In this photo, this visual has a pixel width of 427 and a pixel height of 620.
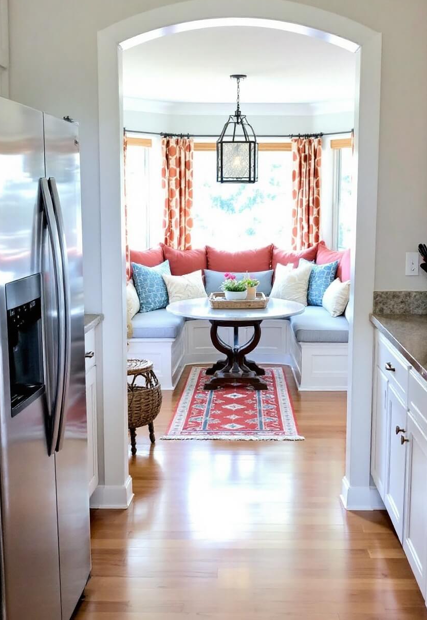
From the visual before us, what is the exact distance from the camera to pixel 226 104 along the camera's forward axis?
7435mm

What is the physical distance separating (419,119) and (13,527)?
2.42 metres

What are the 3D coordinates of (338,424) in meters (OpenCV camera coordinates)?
(0.85, 0.77, 4.71)

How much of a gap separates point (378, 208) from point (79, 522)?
1.88 meters

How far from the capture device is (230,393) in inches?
219

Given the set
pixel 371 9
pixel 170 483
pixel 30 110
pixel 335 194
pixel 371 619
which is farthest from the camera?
pixel 335 194

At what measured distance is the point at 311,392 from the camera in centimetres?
554

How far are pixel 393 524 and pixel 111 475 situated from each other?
133 cm

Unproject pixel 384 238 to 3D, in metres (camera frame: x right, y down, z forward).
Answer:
(0.80, -0.33, 3.23)

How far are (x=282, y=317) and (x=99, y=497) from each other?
237 cm

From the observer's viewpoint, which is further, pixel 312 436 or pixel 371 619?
pixel 312 436

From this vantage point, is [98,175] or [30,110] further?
[98,175]

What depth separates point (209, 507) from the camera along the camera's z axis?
3.39 m

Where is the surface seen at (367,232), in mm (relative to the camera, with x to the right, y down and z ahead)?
(714, -359, 3214)

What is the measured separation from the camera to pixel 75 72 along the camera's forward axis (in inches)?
124

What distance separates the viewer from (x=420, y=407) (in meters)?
2.34

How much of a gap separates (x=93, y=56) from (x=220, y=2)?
61 centimetres

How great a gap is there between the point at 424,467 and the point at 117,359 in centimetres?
157

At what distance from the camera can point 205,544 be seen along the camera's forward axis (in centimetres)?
300

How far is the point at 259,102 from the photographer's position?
741 centimetres

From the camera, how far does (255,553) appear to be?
9.59ft

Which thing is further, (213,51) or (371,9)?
(213,51)

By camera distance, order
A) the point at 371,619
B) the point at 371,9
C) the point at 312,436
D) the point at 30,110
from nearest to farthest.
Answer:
1. the point at 30,110
2. the point at 371,619
3. the point at 371,9
4. the point at 312,436
